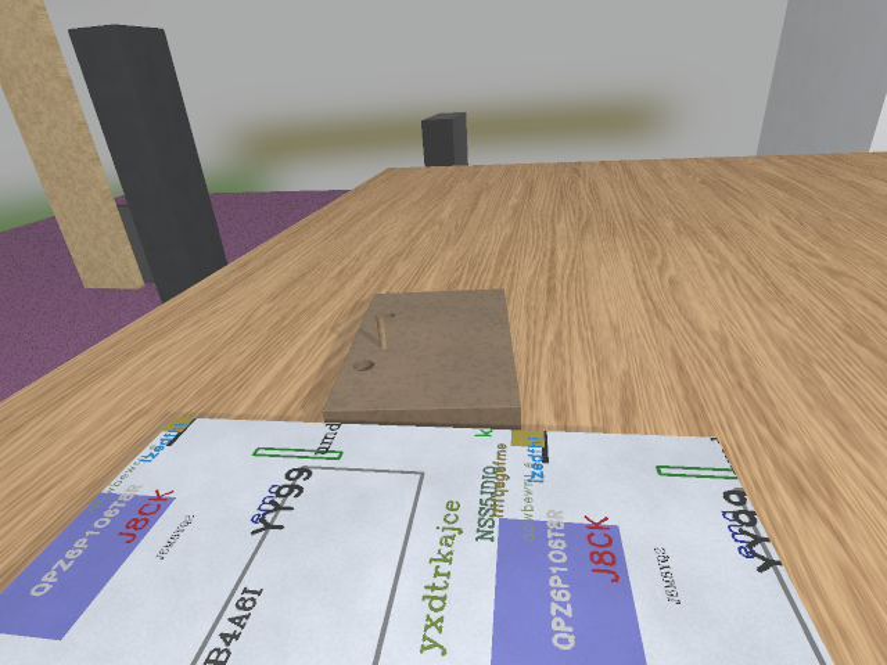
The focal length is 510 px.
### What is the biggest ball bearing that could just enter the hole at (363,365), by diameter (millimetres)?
11

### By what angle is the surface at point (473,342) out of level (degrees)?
0

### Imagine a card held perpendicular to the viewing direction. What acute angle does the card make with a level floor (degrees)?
63

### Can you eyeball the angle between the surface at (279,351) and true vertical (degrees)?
90

